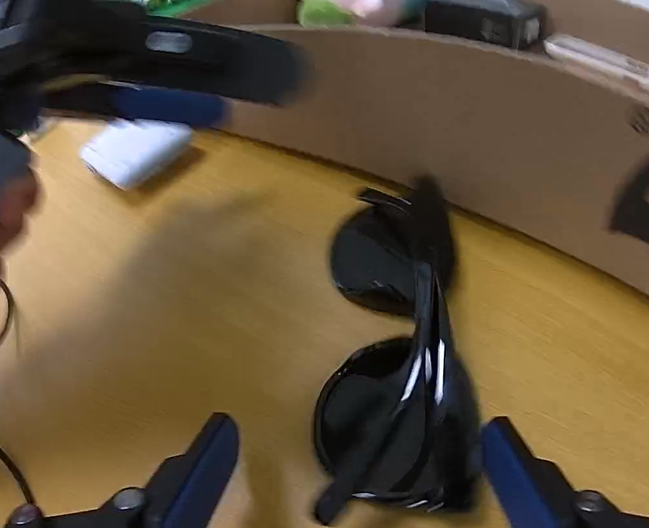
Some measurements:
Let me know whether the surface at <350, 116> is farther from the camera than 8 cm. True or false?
true
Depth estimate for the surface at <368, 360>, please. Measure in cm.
roughly 13.8 cm
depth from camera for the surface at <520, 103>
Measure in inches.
roughly 4.7 in
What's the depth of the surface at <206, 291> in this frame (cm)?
roughly 17.8 cm
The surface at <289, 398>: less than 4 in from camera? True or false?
false
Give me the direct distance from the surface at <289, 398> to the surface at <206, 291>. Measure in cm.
roughly 6.9 cm
